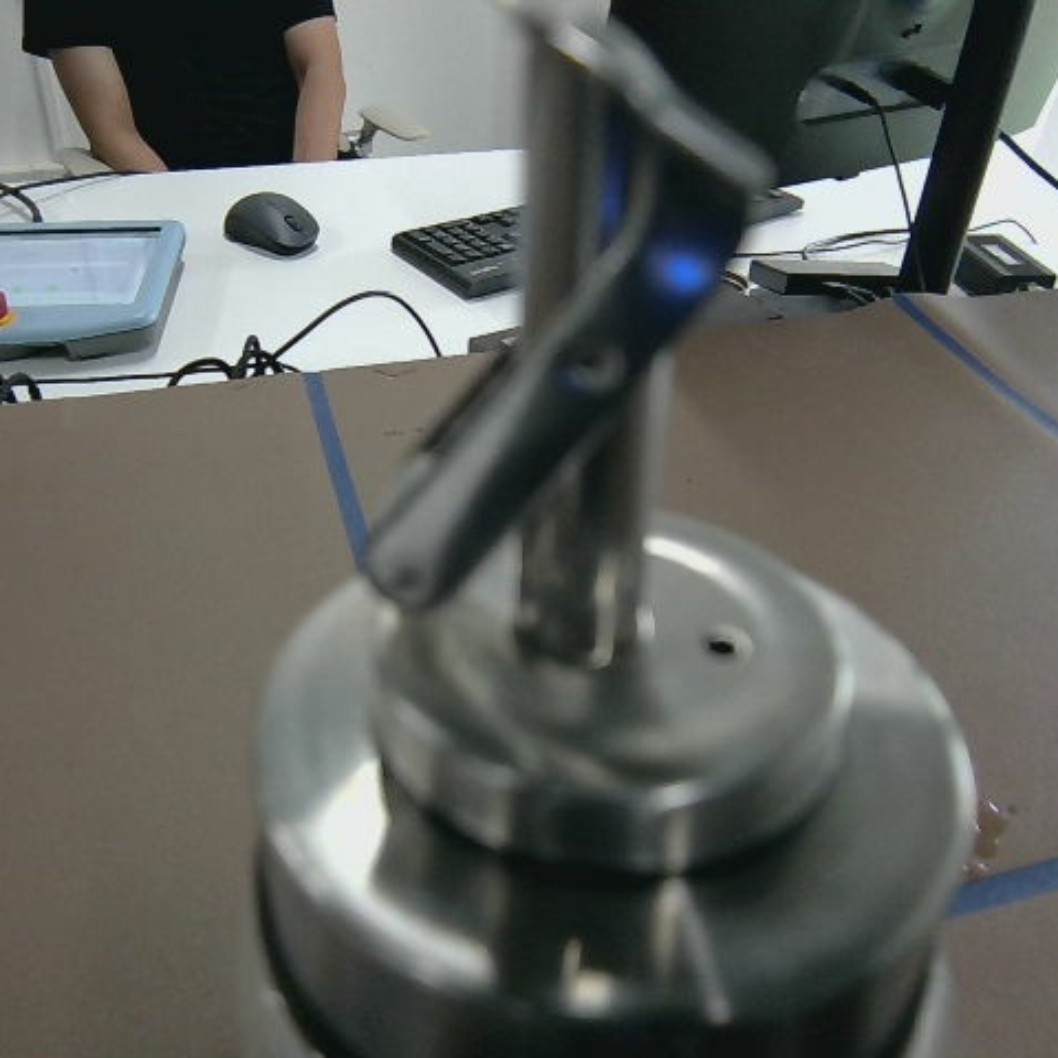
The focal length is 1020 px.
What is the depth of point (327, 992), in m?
0.14
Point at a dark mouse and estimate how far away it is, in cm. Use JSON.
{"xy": [267, 221], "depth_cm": 100.6}
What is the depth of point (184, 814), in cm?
35.4
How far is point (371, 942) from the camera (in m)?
0.13
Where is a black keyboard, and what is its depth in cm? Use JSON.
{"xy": [468, 254], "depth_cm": 96.4}
